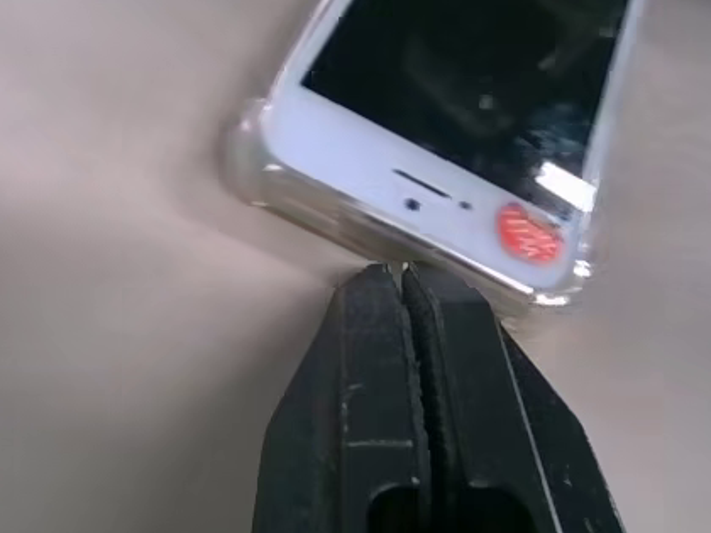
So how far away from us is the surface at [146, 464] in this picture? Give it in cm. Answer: 8 cm.
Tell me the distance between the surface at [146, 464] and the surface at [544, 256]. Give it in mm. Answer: My estimate is 69 mm.
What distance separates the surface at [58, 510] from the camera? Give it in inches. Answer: I'd estimate 3 in.
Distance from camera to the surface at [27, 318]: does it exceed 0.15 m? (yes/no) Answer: no
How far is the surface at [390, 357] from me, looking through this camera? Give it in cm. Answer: It's about 7 cm away.
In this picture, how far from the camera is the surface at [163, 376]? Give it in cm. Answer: Close to 9 cm.
